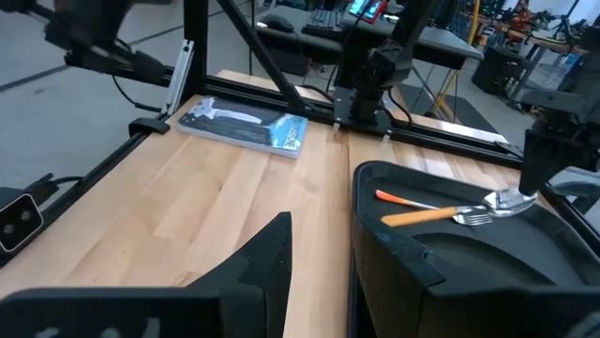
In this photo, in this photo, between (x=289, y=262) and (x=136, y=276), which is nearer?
(x=289, y=262)

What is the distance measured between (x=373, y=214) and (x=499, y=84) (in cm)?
459.7

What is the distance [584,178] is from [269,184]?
0.598 m

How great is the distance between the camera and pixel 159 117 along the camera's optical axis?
0.539 meters

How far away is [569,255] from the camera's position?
450mm

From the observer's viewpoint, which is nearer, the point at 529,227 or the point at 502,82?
the point at 529,227

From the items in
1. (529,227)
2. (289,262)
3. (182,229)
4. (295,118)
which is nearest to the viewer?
(289,262)

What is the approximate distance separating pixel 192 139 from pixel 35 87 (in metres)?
2.333

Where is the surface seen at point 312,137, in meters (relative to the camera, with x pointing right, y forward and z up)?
(0.029, 0.592, 0.063)

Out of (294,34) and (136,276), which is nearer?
(136,276)

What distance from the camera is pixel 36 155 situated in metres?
1.550

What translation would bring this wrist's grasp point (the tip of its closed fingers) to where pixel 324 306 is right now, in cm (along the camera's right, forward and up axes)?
(1.7, 20.1, -12.1)

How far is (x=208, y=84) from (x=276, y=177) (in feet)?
1.083

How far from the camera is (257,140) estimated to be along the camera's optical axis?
0.530m

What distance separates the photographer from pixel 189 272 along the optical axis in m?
0.310

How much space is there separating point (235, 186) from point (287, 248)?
1.174 feet

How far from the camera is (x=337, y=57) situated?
3.290 ft

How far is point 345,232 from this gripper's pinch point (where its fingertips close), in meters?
0.304

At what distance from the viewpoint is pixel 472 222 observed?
472 mm

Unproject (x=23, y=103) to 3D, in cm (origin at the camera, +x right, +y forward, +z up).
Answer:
(-172.9, 189.7, 41.7)

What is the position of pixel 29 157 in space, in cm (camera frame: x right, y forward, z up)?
(-136.3, 152.6, 6.4)

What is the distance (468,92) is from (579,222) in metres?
4.142

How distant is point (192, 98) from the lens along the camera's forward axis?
0.624 metres

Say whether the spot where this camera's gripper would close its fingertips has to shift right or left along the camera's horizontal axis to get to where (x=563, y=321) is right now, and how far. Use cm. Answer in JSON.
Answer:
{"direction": "right", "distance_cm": 2.1}

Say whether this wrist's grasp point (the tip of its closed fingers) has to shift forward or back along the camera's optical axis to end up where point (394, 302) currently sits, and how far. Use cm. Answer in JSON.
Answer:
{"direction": "back", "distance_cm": 3.4}

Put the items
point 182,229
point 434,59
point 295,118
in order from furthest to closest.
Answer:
point 434,59, point 295,118, point 182,229

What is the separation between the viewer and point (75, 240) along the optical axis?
0.312 m
